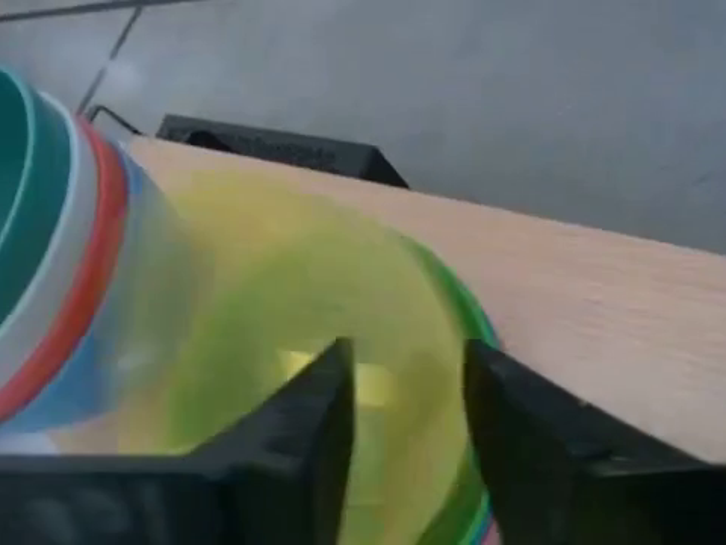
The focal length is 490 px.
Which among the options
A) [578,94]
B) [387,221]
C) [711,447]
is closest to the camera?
[711,447]

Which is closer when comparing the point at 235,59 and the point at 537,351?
the point at 537,351

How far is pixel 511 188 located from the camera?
125.4 centimetres

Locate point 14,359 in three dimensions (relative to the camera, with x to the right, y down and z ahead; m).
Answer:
(-0.119, 0.030, 0.168)

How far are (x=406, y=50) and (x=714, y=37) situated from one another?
845 mm

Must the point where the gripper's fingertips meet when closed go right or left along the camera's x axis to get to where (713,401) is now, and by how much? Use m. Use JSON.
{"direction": "right", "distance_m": 0.092}

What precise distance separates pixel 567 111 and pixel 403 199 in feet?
4.013

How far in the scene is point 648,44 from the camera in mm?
1236

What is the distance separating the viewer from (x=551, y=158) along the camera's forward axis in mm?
1237

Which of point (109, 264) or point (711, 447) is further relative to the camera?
point (109, 264)

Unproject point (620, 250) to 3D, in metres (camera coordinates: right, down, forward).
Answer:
(0.091, -0.008, 0.173)

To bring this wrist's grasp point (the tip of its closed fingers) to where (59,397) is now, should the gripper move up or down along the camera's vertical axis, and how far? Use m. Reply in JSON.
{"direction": "down", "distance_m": 0.029}

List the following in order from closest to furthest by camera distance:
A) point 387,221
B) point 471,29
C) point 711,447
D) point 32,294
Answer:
point 711,447, point 32,294, point 387,221, point 471,29

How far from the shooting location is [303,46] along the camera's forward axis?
1.847m

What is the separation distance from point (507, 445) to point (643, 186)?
1.214 metres

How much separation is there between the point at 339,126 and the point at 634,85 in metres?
0.845

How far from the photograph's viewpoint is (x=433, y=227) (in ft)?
0.691

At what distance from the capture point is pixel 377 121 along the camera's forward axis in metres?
1.541

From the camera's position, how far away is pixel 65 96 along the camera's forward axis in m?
2.376

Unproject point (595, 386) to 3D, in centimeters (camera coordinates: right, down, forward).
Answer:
(7.6, 3.7, 16.0)

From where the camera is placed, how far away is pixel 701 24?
1194mm

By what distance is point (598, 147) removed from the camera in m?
1.193

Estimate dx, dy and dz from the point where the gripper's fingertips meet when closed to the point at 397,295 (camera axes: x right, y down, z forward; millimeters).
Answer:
(-1, -12, 41)

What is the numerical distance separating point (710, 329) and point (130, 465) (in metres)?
0.171

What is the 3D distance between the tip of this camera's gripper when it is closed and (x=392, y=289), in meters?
0.045

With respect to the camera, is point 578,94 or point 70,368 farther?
point 578,94

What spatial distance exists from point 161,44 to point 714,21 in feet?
7.256
